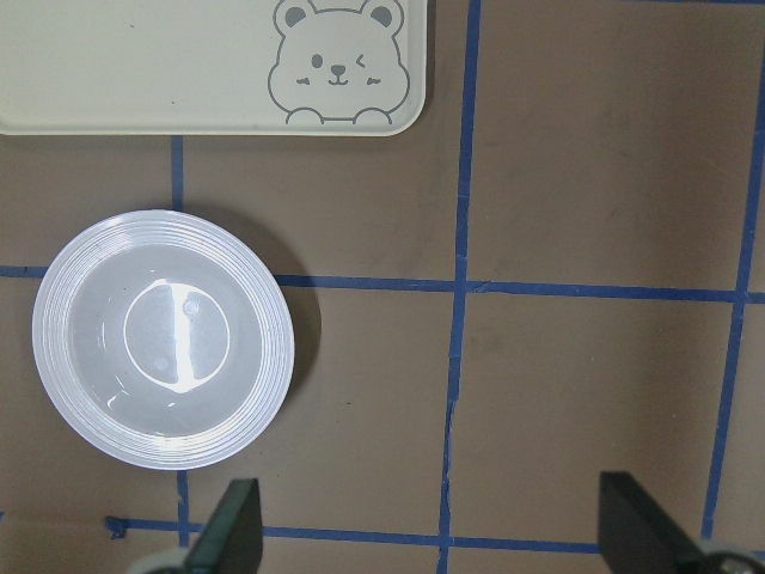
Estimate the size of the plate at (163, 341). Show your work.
Physical size ≈ 22.1 cm
Edge pixels: (68, 245), (257, 434)
Size in the image = √((257 - 68)² + (434 - 245)²) = 267 px
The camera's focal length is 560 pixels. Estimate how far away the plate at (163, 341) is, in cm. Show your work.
Depth = focal length × physical size / size in the image = 560 × 22.1 / 267 = 46.4 cm
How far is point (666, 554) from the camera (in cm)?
11.1
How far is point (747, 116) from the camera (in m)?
0.448
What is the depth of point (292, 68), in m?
0.455
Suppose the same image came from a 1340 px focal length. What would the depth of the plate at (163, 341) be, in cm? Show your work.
Depth = focal length × physical size / size in the image = 1340 × 22.1 / 267 = 110.9 cm
